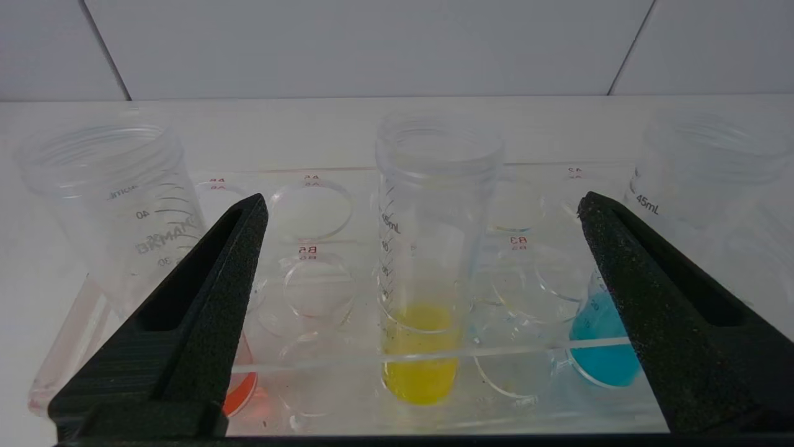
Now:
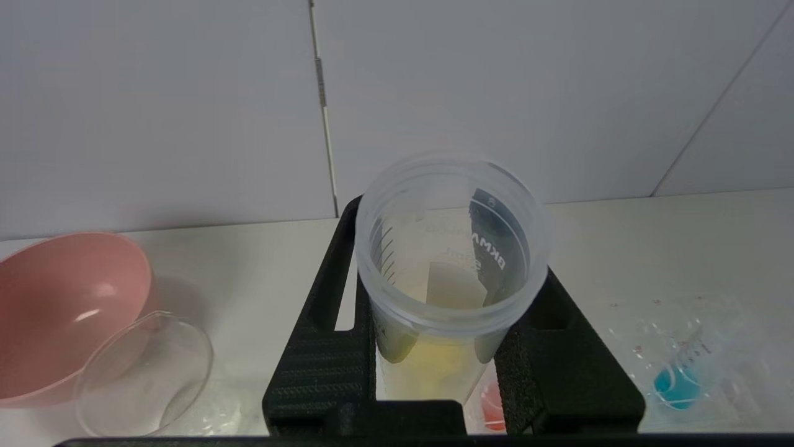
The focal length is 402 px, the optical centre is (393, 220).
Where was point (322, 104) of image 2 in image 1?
out of view
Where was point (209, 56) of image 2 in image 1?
out of view
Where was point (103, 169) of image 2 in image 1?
out of view
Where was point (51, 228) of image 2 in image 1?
out of view
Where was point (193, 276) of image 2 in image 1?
out of view
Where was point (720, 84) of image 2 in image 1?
out of view
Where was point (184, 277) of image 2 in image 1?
out of view
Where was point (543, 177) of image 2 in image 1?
[472, 44]
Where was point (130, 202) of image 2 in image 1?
out of view
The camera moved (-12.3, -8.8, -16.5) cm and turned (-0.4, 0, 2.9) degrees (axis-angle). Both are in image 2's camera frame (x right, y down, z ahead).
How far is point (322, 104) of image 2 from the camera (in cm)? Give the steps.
Match in image 1: out of view, so can't triangulate
Estimated depth ≈ 36.2 cm
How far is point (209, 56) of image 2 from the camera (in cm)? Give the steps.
Match in image 1: out of view, so can't triangulate
Estimated depth ≈ 31.7 cm
